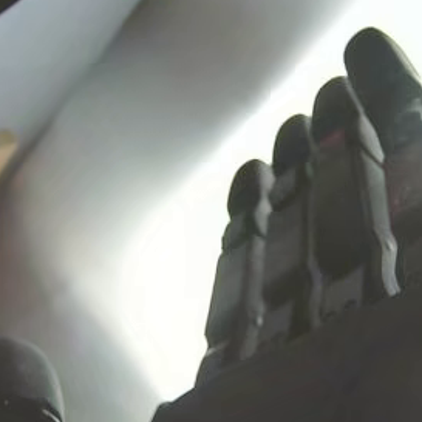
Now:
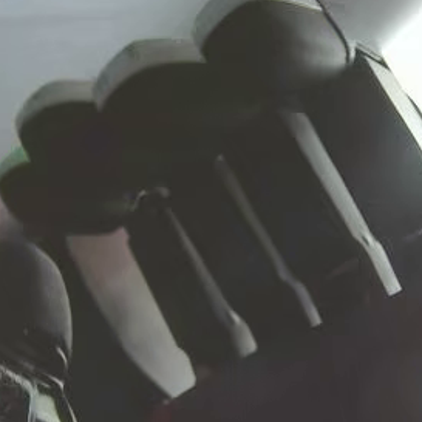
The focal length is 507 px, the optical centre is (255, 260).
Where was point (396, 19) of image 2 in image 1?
[267, 84]
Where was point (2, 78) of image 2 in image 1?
out of view
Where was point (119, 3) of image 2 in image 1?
out of view
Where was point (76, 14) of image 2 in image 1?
out of view
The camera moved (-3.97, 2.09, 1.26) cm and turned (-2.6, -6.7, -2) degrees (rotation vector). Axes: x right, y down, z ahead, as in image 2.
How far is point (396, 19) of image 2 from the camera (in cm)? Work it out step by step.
Same point in image 1: (267, 84)
Lens distortion: small
Corrected for the turn = (267, 84) rotated by (2.6, 6.7, 2) degrees = (334, 57)
Disparity in x = 334 − 396 = -62 px
Pixels from centre = 334 − 255 = 79 px
Depth = (focal length × move right − pixels from centre × move ahead) / disparity = (507 × (-3.97) − 79 × 1.26) / (-62) = (-2012.79 − 99.54) / (-62) = -2112.33 / (-62) = 34.1 cm
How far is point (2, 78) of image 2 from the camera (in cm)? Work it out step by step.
Same point in image 1: out of view, so can't triangulate
Estimated depth ≈ 27.4 cm
